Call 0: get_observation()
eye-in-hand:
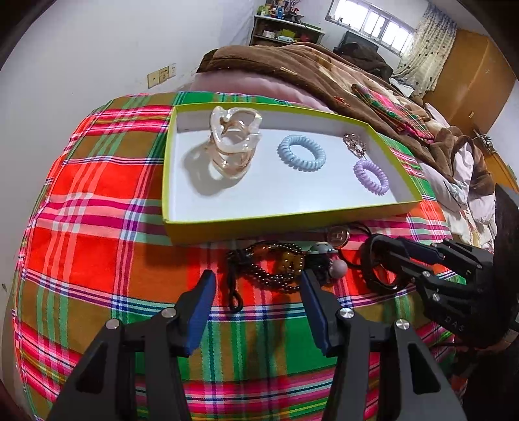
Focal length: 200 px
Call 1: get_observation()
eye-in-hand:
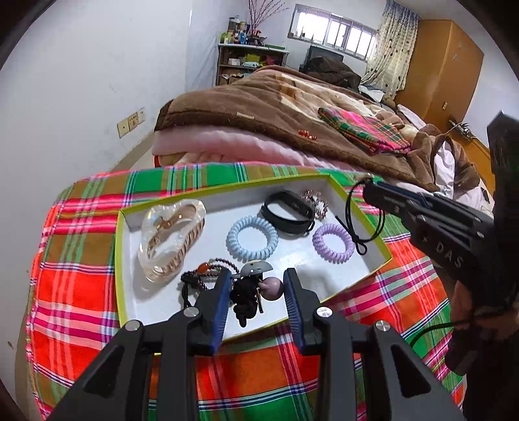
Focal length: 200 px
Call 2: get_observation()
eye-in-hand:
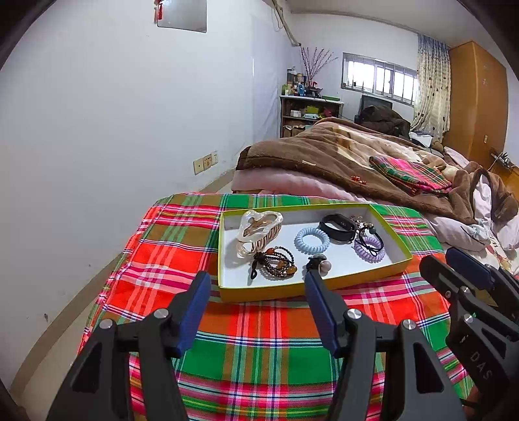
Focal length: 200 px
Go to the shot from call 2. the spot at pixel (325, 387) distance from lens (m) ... 0.137
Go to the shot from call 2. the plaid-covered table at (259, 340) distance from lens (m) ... 0.186
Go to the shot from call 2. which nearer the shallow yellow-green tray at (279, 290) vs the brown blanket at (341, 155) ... shallow yellow-green tray
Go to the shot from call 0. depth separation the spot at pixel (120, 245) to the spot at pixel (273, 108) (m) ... 0.088
